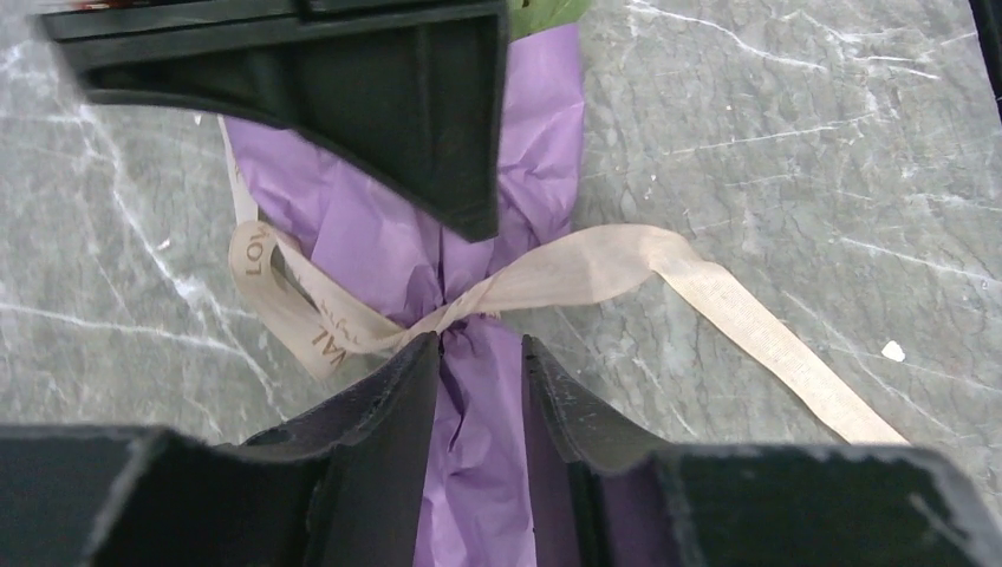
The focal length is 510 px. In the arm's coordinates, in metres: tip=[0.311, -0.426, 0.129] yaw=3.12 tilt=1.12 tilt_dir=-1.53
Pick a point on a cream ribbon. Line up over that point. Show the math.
Cream ribbon: pixel (567, 269)
Where the gripper would land: (506, 364)
Offset right in the image ≈ 0.025 m
Offset up in the image ≈ 0.034 m
Image right, in the arm's axes = (cos(yaw), sin(yaw)) = (cos(3.12), sin(3.12)) = (-1.000, 0.022)
Image up, in the arm's axes = (-sin(yaw), cos(yaw)) = (-0.022, -1.000)
Move = offset right × image right + offset up × image up = 0.025 × (-1.000, 0.022) + 0.034 × (-0.022, -1.000) = (-0.026, -0.033) m
Target = tip + move = (0.311, -0.426) + (-0.026, -0.033) = (0.285, -0.459) m
Length of the move = √((-0.026)² + (-0.033)²) = 0.042 m
Lined up before moving (within 0.02 m)? 0.042 ≥ 0.02, so no
